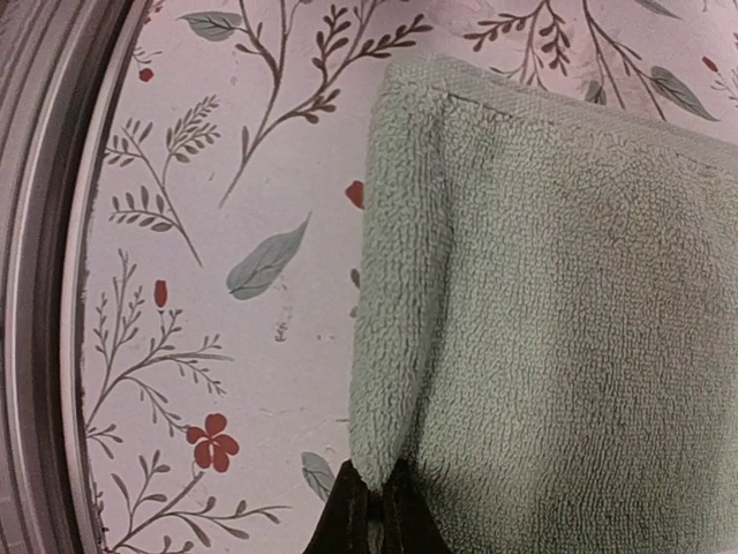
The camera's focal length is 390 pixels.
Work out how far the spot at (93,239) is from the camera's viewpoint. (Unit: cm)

The spot at (93,239) sits about 11.7 cm away.

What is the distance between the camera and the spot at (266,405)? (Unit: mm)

104 mm from the camera.

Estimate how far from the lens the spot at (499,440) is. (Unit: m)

Around 0.087 m.

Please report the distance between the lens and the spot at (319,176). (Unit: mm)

Approximately 110 mm.

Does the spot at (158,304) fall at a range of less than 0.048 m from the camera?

No.

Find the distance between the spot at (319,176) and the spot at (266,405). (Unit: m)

My estimate is 0.067 m.

